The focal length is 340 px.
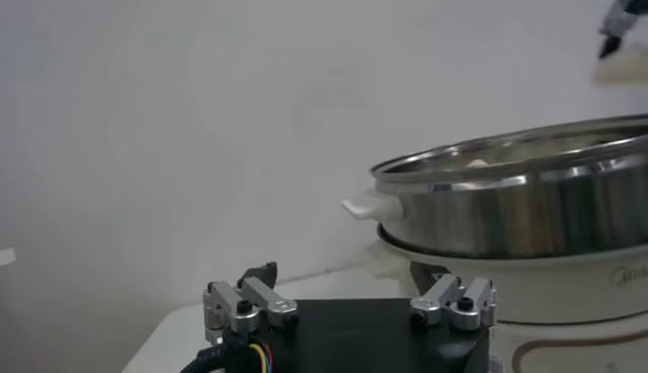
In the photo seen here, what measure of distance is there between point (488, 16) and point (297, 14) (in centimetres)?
38.4

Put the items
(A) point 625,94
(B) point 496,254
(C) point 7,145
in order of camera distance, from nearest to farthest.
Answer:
(B) point 496,254, (C) point 7,145, (A) point 625,94

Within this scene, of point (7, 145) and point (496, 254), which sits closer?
point (496, 254)

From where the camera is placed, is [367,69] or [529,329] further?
[367,69]

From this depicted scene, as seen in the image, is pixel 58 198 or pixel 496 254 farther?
pixel 58 198

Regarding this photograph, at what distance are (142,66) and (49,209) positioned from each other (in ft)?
1.069

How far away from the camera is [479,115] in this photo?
0.691 metres

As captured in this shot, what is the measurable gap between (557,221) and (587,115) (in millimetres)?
654

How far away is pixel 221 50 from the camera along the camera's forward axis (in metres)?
0.625

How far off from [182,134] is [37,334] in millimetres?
497

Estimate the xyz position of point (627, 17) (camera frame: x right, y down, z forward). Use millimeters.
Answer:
(418, -240, 459)

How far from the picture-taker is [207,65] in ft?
2.054

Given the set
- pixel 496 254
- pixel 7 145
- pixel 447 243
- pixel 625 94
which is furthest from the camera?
pixel 625 94

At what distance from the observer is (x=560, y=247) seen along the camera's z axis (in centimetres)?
23.6

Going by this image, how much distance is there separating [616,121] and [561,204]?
25.1cm

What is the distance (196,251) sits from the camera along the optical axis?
0.671 meters

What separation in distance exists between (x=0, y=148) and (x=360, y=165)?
2.210 ft

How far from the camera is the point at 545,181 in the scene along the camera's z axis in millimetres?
233

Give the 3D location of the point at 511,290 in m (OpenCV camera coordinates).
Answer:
(0.144, 0.075, 0.254)

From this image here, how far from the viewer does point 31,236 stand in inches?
25.01

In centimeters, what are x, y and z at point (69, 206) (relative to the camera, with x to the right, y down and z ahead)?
(-48.9, 2.7, 63.5)

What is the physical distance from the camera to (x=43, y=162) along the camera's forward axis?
2.034 feet

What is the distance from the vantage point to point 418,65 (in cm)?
66.5
